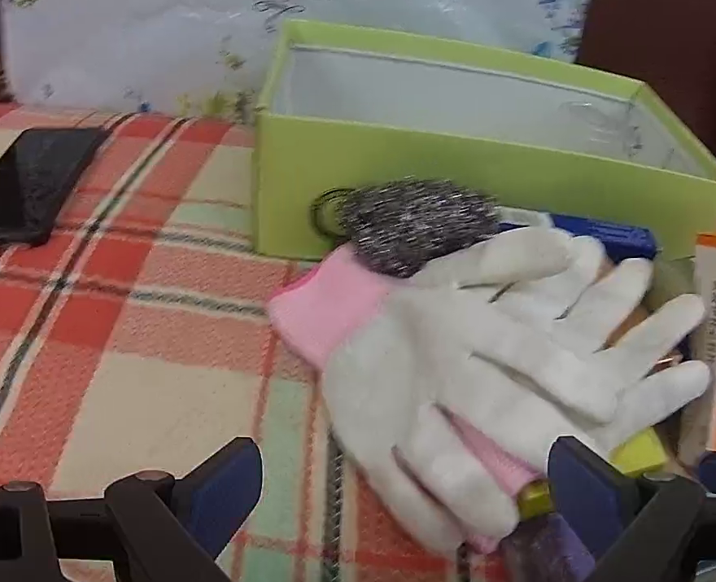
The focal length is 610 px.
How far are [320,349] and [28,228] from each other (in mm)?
193

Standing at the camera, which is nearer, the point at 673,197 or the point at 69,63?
the point at 673,197

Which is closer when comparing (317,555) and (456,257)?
(317,555)

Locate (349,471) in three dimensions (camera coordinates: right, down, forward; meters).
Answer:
(-0.004, 0.072, 0.236)

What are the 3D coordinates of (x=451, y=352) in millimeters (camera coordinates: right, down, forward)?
(35, 23, 225)

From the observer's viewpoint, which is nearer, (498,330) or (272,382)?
(498,330)

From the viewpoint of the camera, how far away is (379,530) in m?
0.217

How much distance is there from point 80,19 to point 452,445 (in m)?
0.445

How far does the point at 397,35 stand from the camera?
402mm

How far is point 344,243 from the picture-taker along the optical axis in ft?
1.076

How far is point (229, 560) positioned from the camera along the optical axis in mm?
199

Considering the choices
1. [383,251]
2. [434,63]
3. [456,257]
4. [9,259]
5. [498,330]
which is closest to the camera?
[498,330]

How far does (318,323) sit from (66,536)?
7.64 inches

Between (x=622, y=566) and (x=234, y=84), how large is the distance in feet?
1.538

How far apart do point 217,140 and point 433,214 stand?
0.229 meters

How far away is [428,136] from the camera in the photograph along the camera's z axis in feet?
0.937

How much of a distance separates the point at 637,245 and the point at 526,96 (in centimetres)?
17.5

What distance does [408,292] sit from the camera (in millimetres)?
257

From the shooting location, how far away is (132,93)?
0.473 meters

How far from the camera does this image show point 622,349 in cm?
23.0

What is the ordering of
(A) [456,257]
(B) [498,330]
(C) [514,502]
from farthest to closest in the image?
(A) [456,257], (B) [498,330], (C) [514,502]

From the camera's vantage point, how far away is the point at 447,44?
406 millimetres

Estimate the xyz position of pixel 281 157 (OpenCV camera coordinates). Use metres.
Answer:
(-0.038, -0.066, 0.293)
